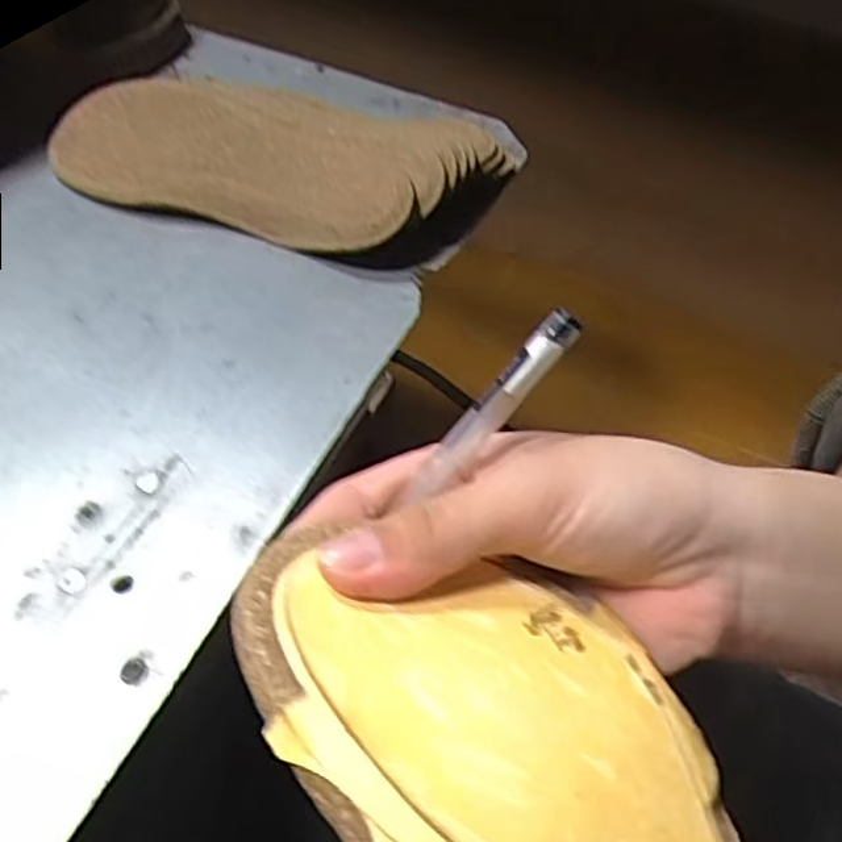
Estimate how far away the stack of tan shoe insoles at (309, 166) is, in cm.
52.2
